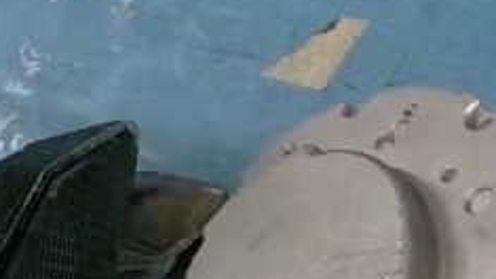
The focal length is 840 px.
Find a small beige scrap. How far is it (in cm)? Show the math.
Location: (311, 68)
Endpoints: (289, 83), (364, 29)
Apparent size = √((364 − 289)² + (83 − 29)²) = 92 px
True size ≈ 2.7 cm
Distance from the camera = focal length × true size / apparent size = 840 × 2.7 / 92 = 24.7 cm
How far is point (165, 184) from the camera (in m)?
0.17
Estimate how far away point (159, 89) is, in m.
0.28
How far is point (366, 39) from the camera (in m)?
0.24
